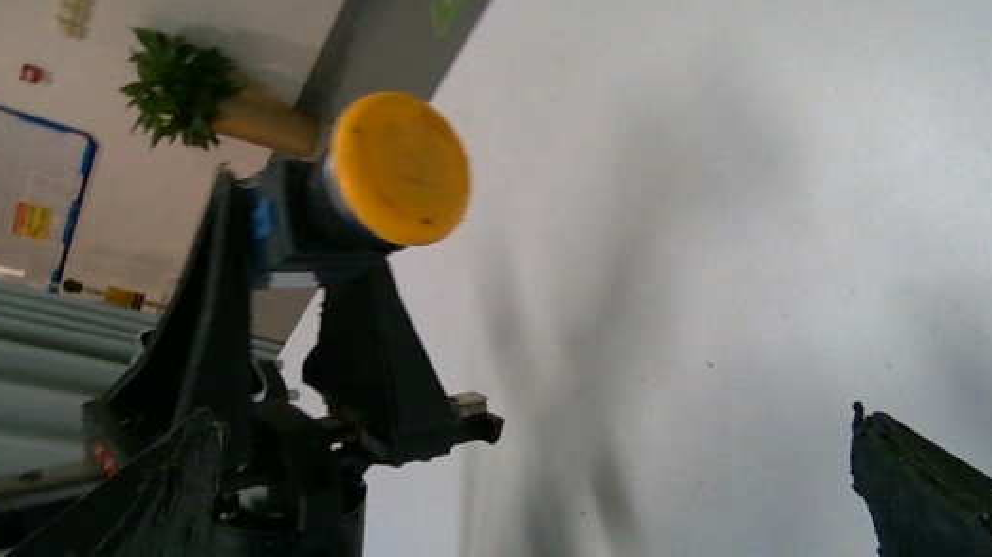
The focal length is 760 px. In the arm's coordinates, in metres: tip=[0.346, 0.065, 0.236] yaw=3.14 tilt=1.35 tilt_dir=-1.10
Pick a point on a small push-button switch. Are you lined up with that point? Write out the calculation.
Small push-button switch: pixel (399, 169)
Spot straight below the gripper: right of the picture
Gap right in the picture ≈ -0.047 m
Gap up in the picture ≈ 0.074 m
Picture right, in the arm's axes = (cos(yaw), sin(yaw)) = (cos(3.14), sin(3.14)) = (-1.000, 0.002)
Picture up, in the arm's axes = (-sin(yaw), cos(yaw)) = (-0.002, -1.000)
Move = gap right × picture right + gap up × picture up = -0.047 × (-1.000, 0.002) + 0.074 × (-0.002, -1.000) = (0.047, -0.074) m
Goal = tip + move = (0.346, 0.065) + (0.047, -0.074) = (0.393, -0.009) m
Distance to move = √(0.047² + (-0.074)²) = 0.088 m
Lined up (within 0.02 m)? 0.088 ≥ 0.02, so no
